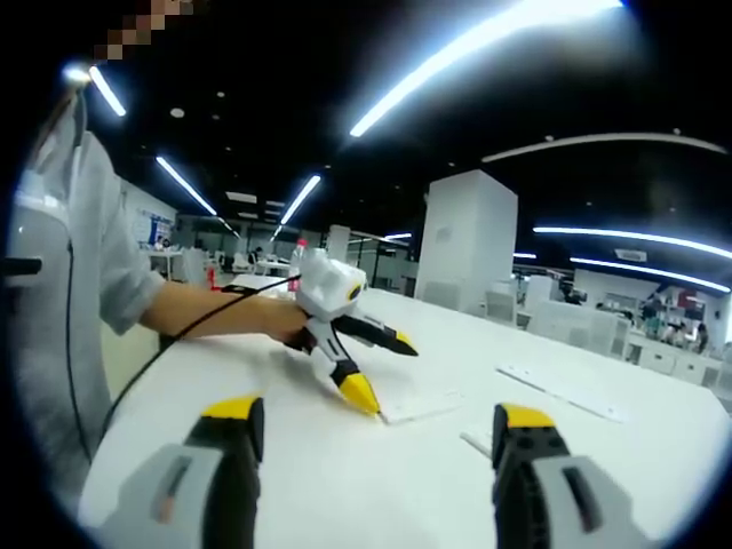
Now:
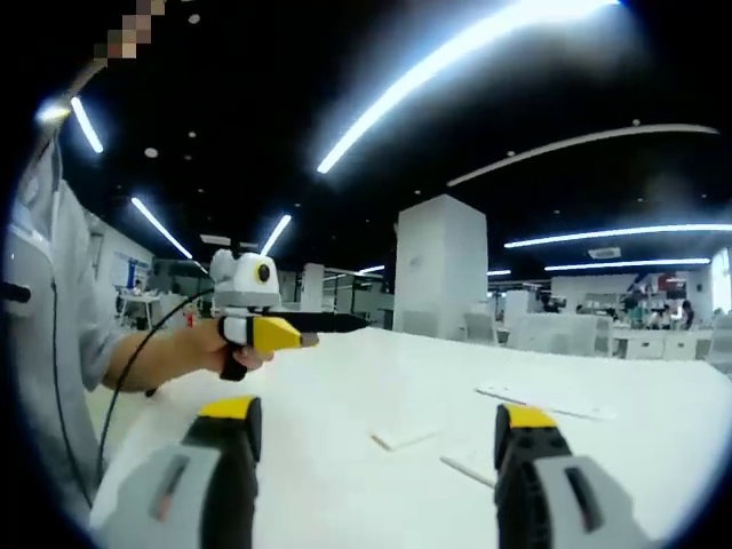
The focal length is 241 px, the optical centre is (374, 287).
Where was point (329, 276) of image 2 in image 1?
[355, 239]
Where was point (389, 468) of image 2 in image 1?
[406, 441]
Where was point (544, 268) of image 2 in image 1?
[570, 258]
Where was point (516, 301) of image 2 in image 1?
[538, 286]
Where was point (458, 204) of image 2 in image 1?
[491, 181]
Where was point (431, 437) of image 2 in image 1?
[450, 412]
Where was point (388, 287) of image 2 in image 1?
[413, 255]
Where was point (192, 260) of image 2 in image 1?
[216, 216]
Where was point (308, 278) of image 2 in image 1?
[333, 239]
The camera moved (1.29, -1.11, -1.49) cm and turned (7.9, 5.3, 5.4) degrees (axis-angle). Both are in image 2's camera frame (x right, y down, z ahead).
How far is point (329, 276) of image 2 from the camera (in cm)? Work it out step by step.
In image 1: (355, 239)
Lens distortion: small
Without the rotation = (355, 239) rotated by (-7.9, -5.3, -5.4) degrees = (330, 275)
Disparity in x = 330 - 329 = 1 px, too small to triangulate
Depth by eye ≈ 527.4 cm
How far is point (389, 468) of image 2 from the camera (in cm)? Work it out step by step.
In image 1: (406, 441)
Lens distortion: too large to triangulate
Depth by eye ≈ 18.8 cm
